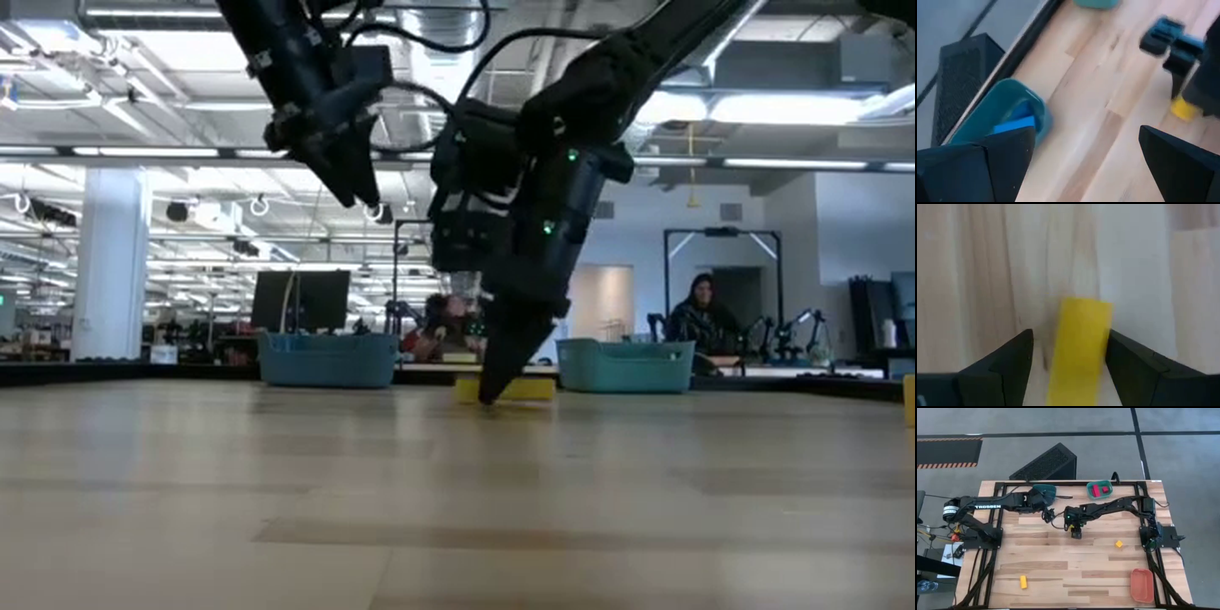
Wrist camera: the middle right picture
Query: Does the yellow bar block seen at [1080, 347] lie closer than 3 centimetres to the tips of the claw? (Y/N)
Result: Y
